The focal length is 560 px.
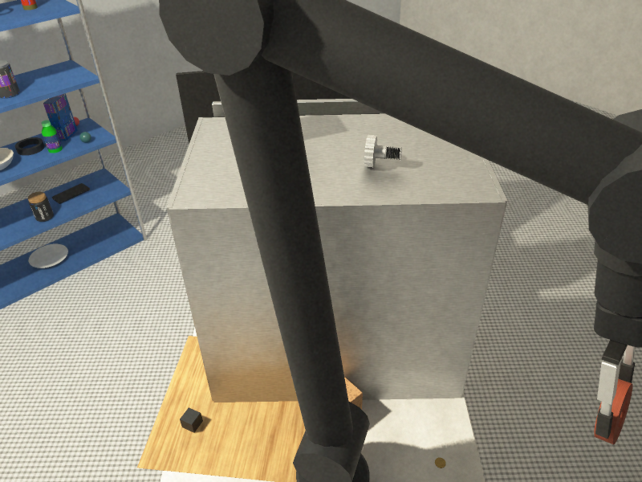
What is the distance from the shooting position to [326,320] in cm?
66.9

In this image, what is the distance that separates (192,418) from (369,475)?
0.33 metres

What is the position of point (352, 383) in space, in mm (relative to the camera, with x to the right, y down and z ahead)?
(58, 263, 1025)

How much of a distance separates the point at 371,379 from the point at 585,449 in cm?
106.3

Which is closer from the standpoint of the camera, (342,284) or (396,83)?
(396,83)

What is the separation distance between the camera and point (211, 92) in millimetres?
1213

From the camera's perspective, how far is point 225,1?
0.42m

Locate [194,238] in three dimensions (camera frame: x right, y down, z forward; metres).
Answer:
(-0.184, -0.004, 0.808)

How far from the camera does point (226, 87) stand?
489mm

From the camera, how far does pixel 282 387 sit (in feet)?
3.38

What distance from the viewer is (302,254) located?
0.60m

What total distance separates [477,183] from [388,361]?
36.1cm

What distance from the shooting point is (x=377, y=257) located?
0.83 meters

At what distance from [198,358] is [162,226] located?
1594mm

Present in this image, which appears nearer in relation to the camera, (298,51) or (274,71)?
(298,51)

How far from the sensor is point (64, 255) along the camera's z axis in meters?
2.42

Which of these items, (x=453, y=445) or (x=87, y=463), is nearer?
(x=453, y=445)
